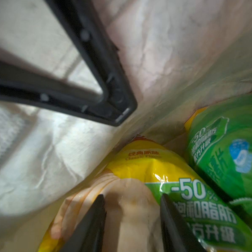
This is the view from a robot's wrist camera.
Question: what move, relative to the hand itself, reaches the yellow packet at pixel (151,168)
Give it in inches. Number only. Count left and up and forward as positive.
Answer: (-0.5, +0.7, +0.4)

